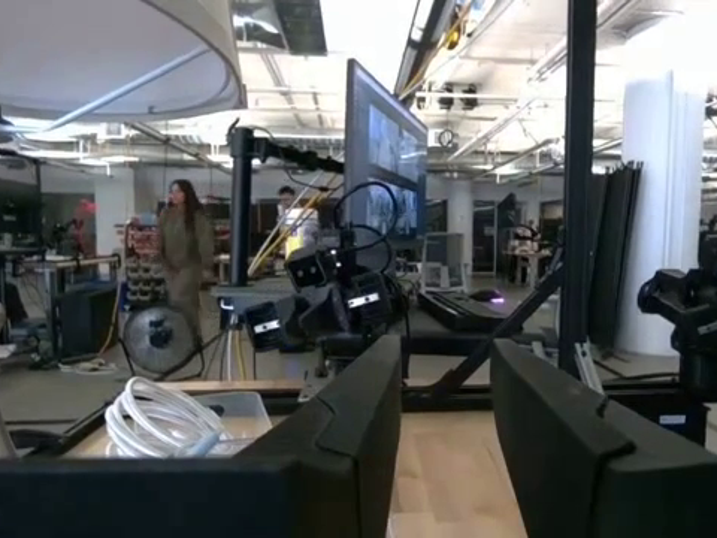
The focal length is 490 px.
How far away does point [647, 94] sit from the point where this was shot (cm)?
Answer:
About 289 cm
For this image, determine the depth of point [502, 94]. Give it in cm.
Answer:
About 422 cm
Distance from camera to point [548, 184]: does it exceed 940 cm? Reply YES or NO.
Answer:
NO
Is point [677, 199] nearer the camera than point [460, 118] is? Reply YES or NO.
Answer:
YES
